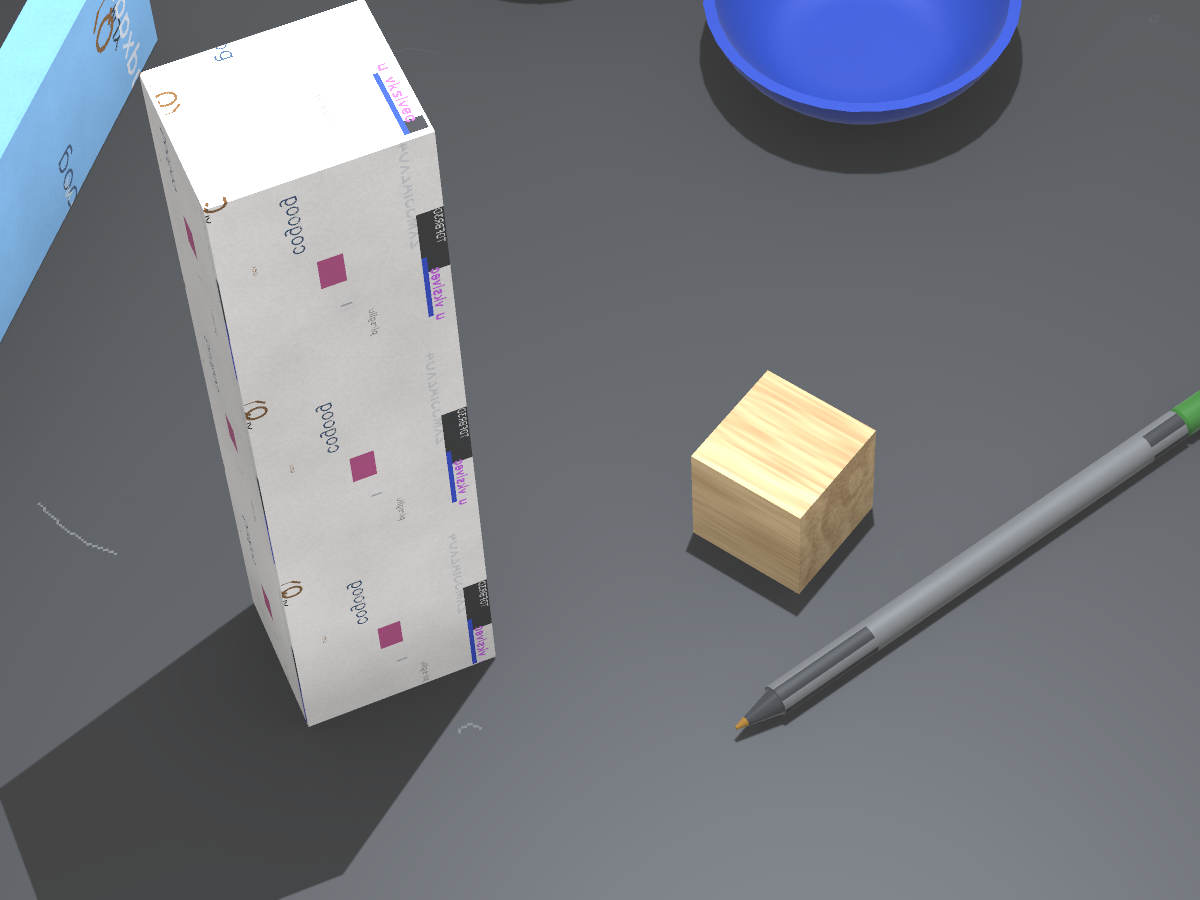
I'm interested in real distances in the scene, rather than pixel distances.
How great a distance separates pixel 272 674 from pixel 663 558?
95 millimetres

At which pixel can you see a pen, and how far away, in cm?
(975,563), 78.4 cm

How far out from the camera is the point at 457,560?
74.6 centimetres

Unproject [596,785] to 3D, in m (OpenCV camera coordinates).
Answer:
(-0.001, 0.075, 0.761)

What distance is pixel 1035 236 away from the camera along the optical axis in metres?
0.851

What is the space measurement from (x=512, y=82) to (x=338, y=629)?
0.651 ft

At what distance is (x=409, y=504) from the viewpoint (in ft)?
2.372

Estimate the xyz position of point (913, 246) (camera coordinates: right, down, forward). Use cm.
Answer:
(7.8, -5.1, 85.0)

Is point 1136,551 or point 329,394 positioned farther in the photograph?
point 1136,551

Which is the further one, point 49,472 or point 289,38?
point 49,472

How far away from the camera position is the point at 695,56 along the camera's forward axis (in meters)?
0.891

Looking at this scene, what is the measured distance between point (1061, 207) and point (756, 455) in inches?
5.09

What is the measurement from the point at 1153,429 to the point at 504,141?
0.187 m

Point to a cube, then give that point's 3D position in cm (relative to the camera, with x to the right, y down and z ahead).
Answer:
(783,481), at (4.2, 0.7, 77.2)

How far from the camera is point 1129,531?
0.797 m

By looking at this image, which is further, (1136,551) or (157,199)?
(157,199)

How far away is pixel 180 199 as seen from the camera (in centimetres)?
65.5

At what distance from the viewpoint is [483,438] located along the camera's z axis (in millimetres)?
820

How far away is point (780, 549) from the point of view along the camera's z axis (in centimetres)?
78.1
